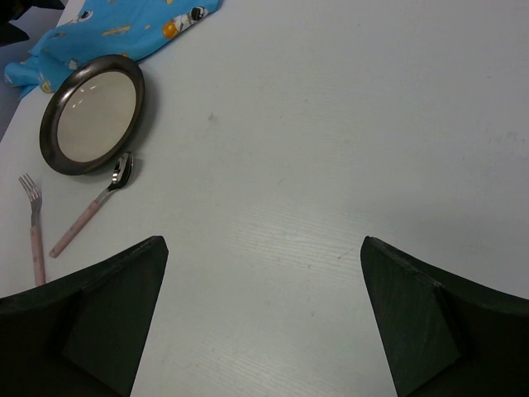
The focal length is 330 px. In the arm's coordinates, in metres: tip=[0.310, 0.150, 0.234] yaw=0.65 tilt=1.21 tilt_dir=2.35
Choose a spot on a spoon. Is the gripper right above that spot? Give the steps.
Spoon: at (121, 173)
Where the gripper would land: (335, 280)
Offset right in the image ~ -0.300 m
Offset up in the image ~ 0.165 m
Image right, in the arm's axes = (cos(yaw), sin(yaw)) = (cos(0.65), sin(0.65)) = (0.796, 0.605)
Image up, in the arm's axes = (-sin(yaw), cos(yaw)) = (-0.605, 0.796)
Move = offset right * image right + offset up * image up = -0.300 * (0.796, 0.605) + 0.165 * (-0.605, 0.796) = (-0.339, -0.050) m
Target = tip + move = (0.310, 0.150) + (-0.339, -0.050) = (-0.029, 0.100) m
Length of the move = sqrt((-0.339)**2 + (-0.050)**2) = 0.343 m
Lined up (within 0.02 m)? 0.343 >= 0.02, so no
